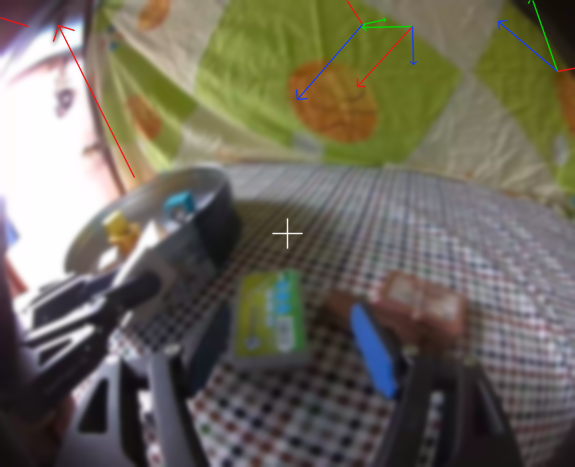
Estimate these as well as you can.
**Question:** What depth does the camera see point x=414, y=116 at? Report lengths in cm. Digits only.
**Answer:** 27.2

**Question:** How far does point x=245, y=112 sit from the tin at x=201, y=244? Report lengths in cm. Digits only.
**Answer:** 33.4

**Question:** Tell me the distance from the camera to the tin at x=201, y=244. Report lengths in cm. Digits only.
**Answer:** 19.0

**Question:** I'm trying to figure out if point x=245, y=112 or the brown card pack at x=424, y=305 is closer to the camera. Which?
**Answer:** brown card pack at x=424, y=305

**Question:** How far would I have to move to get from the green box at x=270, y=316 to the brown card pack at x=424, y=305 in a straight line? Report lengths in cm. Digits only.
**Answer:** 11.1

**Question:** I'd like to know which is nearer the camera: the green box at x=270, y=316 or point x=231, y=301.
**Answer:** green box at x=270, y=316

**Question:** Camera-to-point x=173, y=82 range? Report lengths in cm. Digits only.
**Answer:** 36.9

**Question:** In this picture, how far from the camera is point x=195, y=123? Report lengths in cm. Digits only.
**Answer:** 44.0

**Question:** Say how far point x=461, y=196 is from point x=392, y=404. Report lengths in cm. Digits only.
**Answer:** 32.3

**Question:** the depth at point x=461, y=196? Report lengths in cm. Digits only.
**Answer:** 26.8

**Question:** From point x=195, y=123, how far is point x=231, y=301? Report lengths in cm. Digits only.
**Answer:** 46.6

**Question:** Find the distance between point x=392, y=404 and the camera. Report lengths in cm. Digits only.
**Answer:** 10.1

